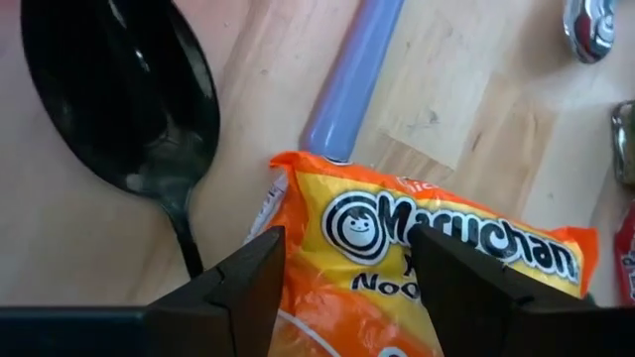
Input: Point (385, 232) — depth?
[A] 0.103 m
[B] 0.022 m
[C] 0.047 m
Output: A
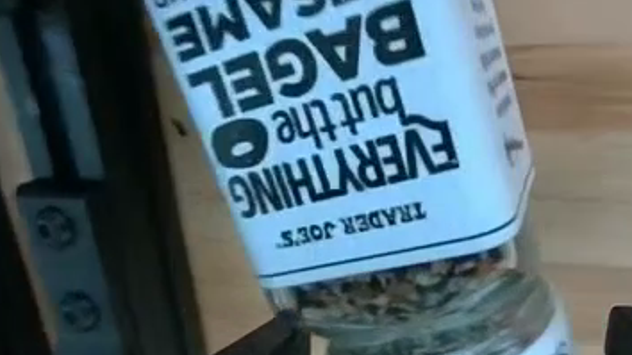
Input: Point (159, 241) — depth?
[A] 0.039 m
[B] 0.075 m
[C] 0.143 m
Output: C
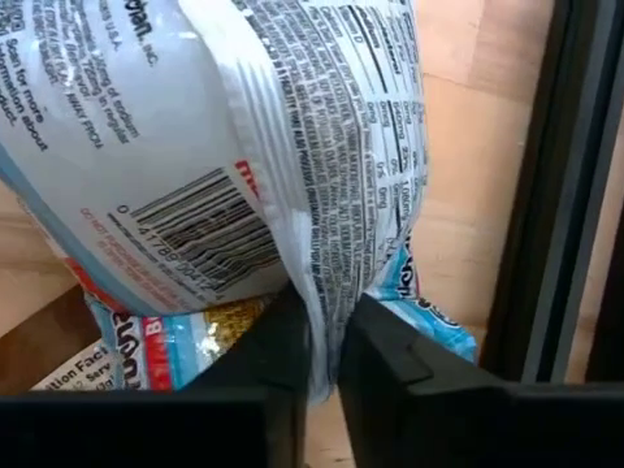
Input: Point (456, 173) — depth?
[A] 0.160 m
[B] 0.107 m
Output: A
